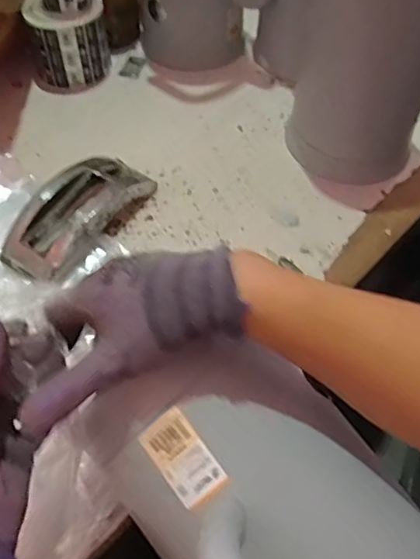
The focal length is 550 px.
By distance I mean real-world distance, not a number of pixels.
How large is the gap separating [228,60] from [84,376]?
0.659 metres

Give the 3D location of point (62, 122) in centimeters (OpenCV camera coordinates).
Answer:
(-20.8, -22.2, 76.1)

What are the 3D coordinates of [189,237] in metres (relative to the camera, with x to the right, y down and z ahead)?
(-0.023, -0.051, 0.653)

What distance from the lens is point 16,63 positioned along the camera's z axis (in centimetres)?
80.7

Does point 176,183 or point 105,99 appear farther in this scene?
point 105,99

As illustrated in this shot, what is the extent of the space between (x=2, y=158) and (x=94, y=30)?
0.224 meters

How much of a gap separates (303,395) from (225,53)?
61.8 centimetres

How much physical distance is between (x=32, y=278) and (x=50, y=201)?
8.6cm

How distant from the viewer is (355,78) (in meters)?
0.588

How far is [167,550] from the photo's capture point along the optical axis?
0.414 metres

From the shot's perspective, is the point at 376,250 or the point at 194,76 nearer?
the point at 376,250

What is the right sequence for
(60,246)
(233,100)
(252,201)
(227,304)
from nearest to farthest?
(227,304) < (60,246) < (252,201) < (233,100)

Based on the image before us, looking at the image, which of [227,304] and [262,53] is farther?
[262,53]

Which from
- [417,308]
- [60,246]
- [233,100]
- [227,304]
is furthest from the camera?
[233,100]

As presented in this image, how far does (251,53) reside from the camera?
851mm

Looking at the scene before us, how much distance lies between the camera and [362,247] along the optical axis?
64.1 centimetres

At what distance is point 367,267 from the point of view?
639mm

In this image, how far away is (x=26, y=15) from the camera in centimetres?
71.7

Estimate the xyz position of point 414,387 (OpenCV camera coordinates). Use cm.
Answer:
(12.7, 6.5, 35.3)

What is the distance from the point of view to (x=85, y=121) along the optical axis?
76.3 cm

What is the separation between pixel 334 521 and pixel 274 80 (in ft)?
2.086

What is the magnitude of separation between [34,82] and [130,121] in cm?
16.3

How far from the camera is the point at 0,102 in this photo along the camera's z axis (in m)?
0.783
